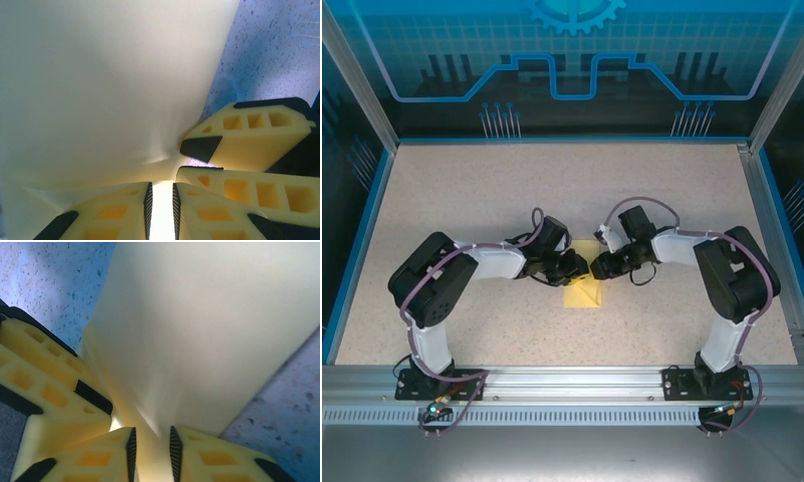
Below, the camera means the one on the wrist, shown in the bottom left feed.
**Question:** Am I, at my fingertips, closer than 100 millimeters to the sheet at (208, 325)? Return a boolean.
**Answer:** true

